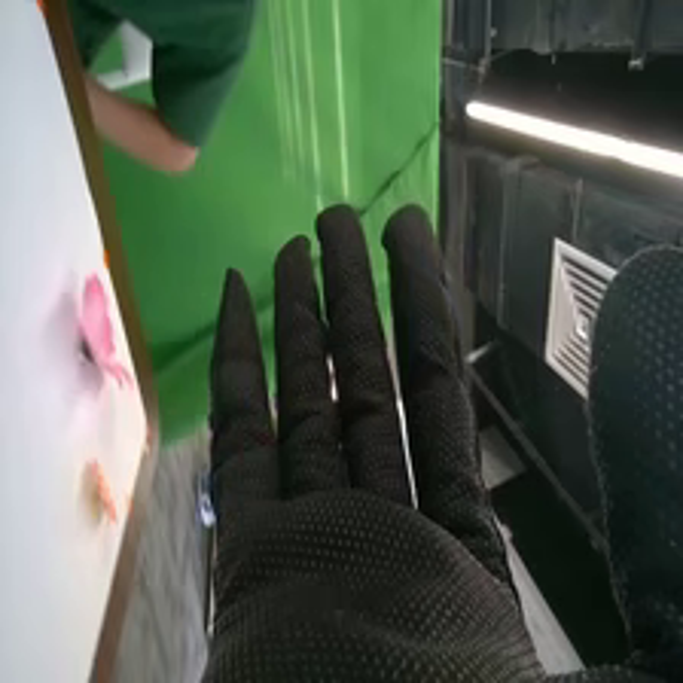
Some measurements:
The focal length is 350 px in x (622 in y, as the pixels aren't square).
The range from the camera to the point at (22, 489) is 234 millimeters.
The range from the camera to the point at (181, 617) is 2381 millimeters.
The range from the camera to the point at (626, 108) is 1820 millimeters.
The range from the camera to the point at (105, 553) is 324 millimeters.
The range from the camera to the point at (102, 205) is 408 millimeters.
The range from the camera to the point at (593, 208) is 1962 millimeters.
